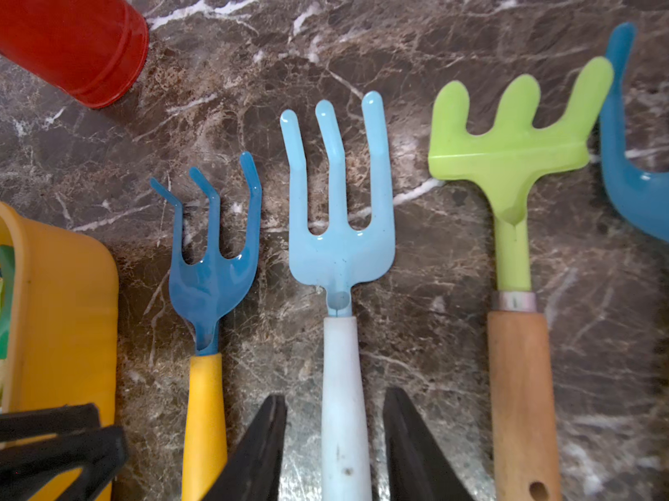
What's the range from the camera to the pale-blue fork at (341, 256)? It's roughly 160 mm from the lens.
How far back from the lens is pixel (342, 73)? Looks like 186 mm.
How far off is pixel (242, 372) from whoever took this picture? Around 176 mm.
Estimate depth: pixel (404, 39). Estimated at 178 mm.
Any idea how far the pale-blue fork at (341, 256) is from pixel (342, 73)? roughly 115 mm
what is distance of pixel (348, 448) to the camera Roughly 132 mm.
